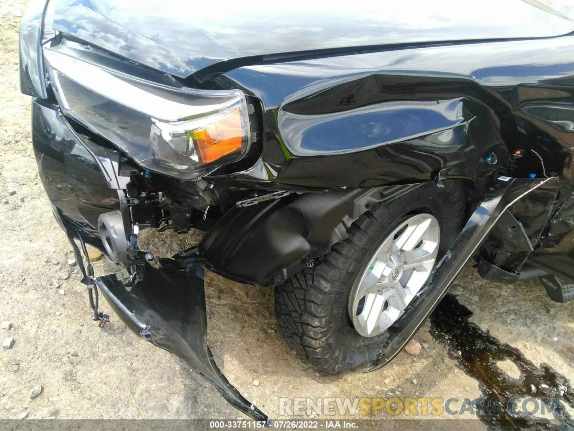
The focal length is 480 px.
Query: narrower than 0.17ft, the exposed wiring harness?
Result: yes
